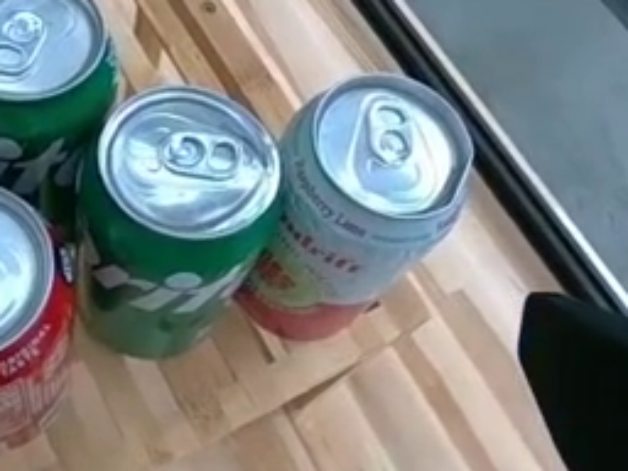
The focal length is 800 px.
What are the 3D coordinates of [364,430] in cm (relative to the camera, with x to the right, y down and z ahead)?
(2.9, 12.3, 52.6)

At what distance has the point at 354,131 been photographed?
0.858 ft

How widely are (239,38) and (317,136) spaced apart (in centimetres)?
18.3

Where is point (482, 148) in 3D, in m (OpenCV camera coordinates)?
(0.124, -0.067, 0.633)

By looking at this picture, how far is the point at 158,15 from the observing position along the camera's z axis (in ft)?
1.346

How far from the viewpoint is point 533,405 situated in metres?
0.568

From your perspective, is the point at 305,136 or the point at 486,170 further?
the point at 486,170

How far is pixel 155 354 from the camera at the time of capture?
32.3 cm

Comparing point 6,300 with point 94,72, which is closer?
point 6,300

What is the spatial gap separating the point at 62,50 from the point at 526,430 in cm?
42.5

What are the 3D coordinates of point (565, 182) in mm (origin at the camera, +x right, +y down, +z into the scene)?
(510, -114, 1766)

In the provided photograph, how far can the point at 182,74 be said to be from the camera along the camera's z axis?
399 millimetres

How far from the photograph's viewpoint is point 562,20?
1.976 meters

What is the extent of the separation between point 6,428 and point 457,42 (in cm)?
171.9

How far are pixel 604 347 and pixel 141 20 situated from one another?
355 millimetres

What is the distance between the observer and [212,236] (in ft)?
0.760

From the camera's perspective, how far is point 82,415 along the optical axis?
0.315 meters

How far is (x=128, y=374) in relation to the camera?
327 millimetres

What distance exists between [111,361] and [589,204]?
62.17 inches

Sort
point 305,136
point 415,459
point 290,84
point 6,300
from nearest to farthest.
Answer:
1. point 6,300
2. point 305,136
3. point 415,459
4. point 290,84

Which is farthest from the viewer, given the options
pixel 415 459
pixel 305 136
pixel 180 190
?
pixel 415 459

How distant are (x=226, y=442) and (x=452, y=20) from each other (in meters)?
1.554

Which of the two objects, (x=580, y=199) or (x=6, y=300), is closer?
(x=6, y=300)
